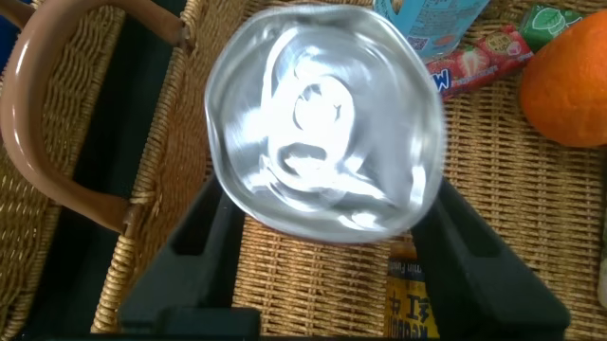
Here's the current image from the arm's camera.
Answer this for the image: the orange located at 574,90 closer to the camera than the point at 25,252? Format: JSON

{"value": true}

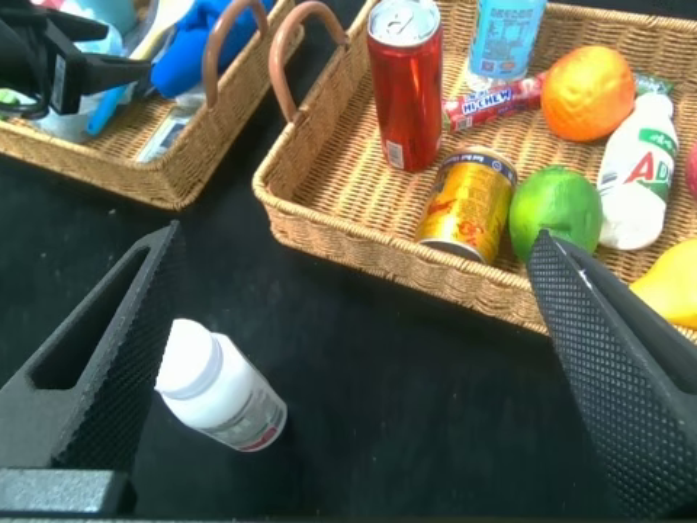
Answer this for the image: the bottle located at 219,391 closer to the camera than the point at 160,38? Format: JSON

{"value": true}

